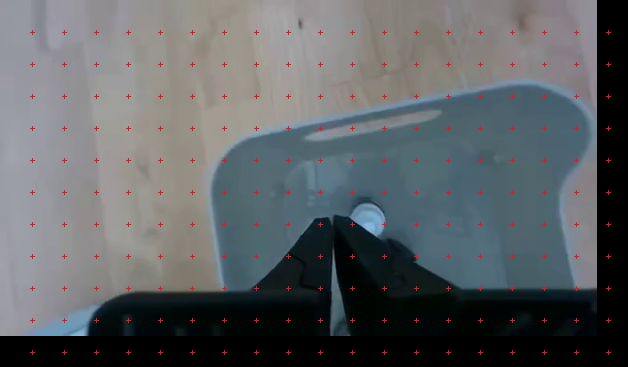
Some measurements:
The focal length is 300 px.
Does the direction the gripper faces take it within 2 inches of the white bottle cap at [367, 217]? Yes
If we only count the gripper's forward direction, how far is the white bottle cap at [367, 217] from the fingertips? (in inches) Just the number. 1.9
